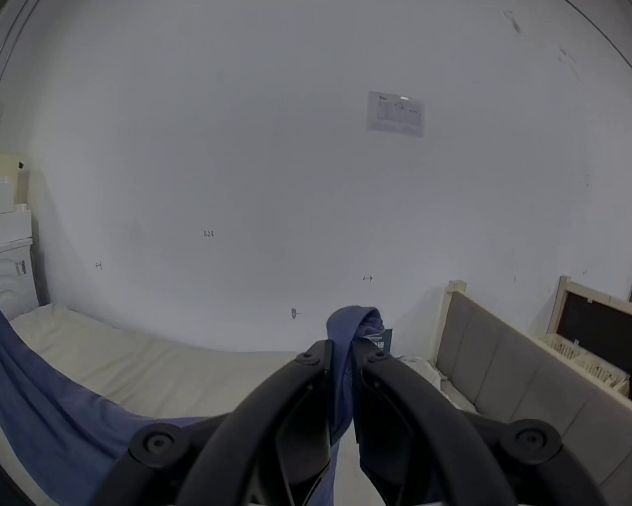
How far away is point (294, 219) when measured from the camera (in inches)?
35.12

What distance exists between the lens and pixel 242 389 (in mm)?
722

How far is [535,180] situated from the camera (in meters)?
0.84

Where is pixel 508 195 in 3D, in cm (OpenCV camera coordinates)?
(84.7, -24.5, 86.0)

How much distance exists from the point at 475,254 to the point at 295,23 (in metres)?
1.25

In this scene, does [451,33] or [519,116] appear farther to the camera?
[519,116]

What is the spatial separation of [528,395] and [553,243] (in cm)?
99.8

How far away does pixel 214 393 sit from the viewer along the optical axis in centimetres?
68.1

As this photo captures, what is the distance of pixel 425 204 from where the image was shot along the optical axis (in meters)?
0.88

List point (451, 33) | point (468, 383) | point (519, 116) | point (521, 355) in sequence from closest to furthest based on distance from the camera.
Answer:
point (521, 355)
point (468, 383)
point (451, 33)
point (519, 116)

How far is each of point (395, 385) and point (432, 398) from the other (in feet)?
0.04

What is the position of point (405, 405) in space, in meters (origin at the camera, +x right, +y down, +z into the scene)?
(0.024, 0.044, 0.059)

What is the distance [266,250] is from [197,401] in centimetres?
57.1

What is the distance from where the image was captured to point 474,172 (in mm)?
847

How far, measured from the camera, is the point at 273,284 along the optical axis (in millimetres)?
936

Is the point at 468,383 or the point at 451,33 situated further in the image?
the point at 451,33

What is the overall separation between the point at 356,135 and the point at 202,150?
58.6 cm

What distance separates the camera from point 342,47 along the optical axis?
0.76m

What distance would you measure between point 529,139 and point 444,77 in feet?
1.74

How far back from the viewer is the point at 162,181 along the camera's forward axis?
2.846 ft

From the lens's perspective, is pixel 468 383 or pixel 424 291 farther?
pixel 424 291

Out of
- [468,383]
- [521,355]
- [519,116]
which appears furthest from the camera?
[519,116]

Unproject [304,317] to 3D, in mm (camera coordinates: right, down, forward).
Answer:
(-49, 253, 960)
